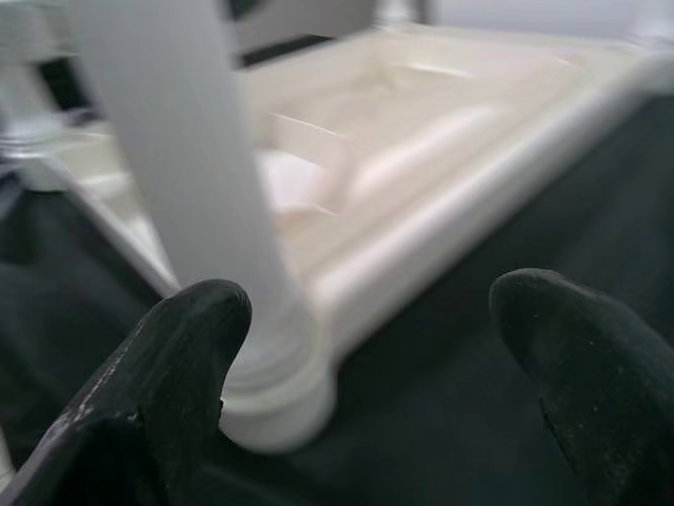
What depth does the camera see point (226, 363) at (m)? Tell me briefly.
The range from the camera to point (226, 363) is 0.087 meters.

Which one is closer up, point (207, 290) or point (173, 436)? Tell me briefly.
Checking point (207, 290) against point (173, 436), the one with less depth is point (173, 436).

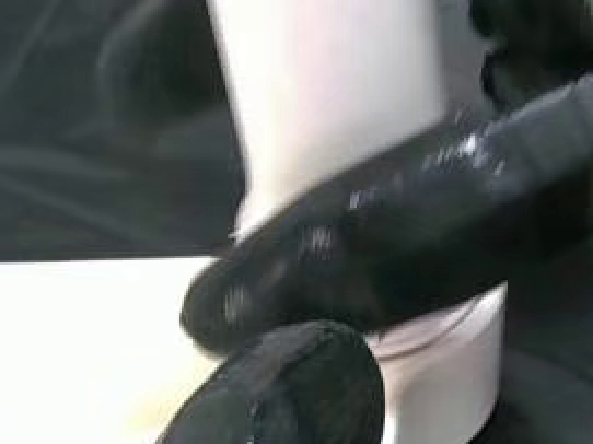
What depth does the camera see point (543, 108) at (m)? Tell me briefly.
The range from the camera to point (543, 108) is 0.117 meters.

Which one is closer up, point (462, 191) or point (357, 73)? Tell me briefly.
Checking point (462, 191) against point (357, 73), the one with less depth is point (462, 191).

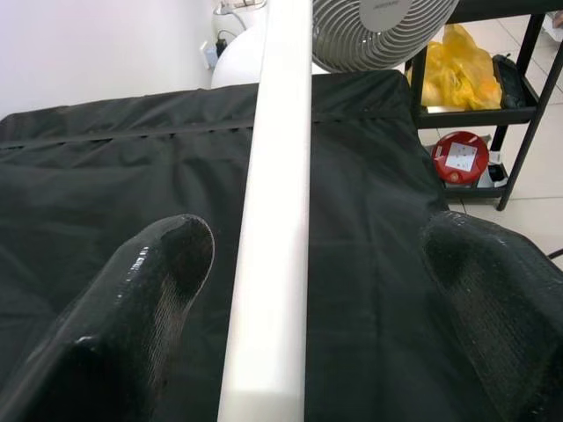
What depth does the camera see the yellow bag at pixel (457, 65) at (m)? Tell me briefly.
The range from the camera to the yellow bag at pixel (457, 65) is 0.935 meters.

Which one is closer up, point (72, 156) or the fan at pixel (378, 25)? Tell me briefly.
Checking point (72, 156) against the fan at pixel (378, 25), the one with less depth is point (72, 156).

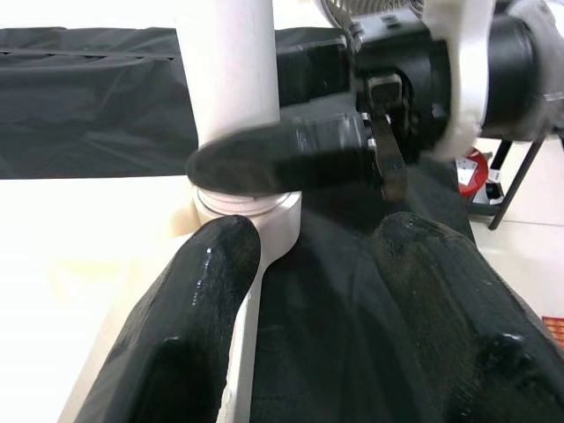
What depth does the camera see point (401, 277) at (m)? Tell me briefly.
The range from the camera to point (401, 277) is 0.082 meters.

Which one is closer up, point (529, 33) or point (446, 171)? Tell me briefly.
Checking point (529, 33) against point (446, 171), the one with less depth is point (529, 33).

